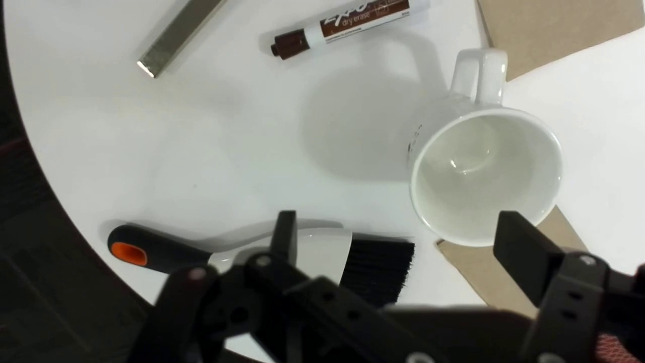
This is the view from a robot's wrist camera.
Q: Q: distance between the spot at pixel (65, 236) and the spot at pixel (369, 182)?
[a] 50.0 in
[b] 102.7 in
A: a
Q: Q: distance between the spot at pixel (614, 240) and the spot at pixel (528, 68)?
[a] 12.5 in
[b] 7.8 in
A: b
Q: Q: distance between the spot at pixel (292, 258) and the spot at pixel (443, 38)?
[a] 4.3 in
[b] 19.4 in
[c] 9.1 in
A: c
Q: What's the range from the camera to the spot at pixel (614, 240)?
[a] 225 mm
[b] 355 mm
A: b
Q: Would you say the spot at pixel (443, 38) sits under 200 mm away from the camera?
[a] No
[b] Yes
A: a
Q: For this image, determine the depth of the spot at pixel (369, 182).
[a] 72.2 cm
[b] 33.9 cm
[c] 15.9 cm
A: b
